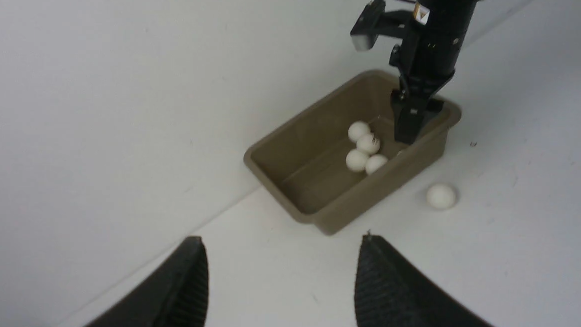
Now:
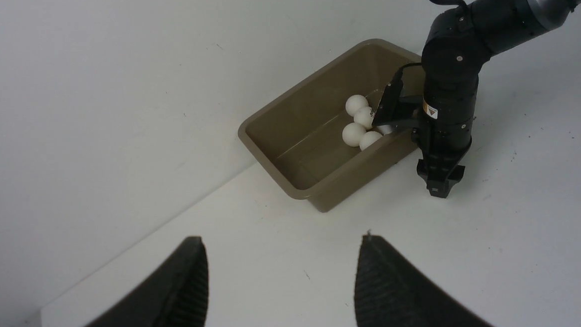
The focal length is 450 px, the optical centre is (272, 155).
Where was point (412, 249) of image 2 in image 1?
hidden
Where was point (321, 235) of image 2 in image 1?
[326, 259]
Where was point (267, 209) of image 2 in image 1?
[272, 233]
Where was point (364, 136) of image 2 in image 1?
[367, 161]
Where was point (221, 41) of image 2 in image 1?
[228, 70]
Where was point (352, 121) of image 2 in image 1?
[354, 147]
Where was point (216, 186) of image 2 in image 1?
[222, 211]
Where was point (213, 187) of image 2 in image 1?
[219, 211]
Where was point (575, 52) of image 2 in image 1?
[571, 78]
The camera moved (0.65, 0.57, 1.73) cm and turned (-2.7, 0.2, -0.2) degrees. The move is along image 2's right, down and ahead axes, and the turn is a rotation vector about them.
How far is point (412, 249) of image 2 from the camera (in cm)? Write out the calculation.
Same point in image 1: hidden, so can't triangulate
Estimated depth ~ 59.4 cm
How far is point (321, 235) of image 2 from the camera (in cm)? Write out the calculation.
Same point in image 1: (326, 259)
Lens distortion: small
Corrected for the turn = (326, 259) rotated by (2.7, -0.2, 0.2) degrees = (324, 237)
Disparity in x = 324 - 321 = 3 px, too small to triangulate
Estimated depth ~ 66.1 cm
